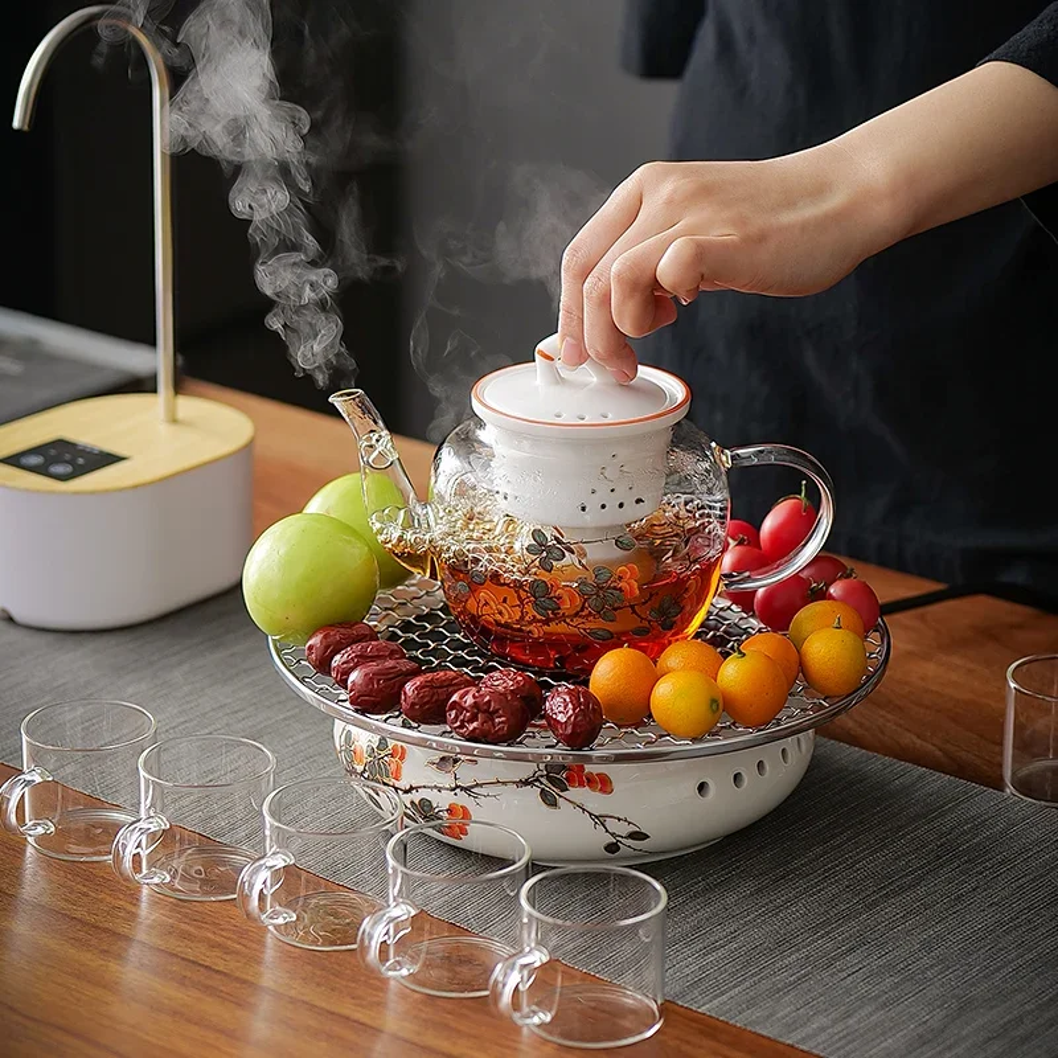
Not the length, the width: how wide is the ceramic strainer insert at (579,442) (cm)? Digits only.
7.9
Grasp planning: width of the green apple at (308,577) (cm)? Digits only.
5.9
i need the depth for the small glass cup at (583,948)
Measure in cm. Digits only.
91.0
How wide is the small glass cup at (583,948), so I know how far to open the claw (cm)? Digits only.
5.6
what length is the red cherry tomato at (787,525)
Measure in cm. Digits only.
3.6
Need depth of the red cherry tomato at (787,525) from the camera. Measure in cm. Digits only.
112.8
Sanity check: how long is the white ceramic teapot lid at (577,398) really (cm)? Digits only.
9.0
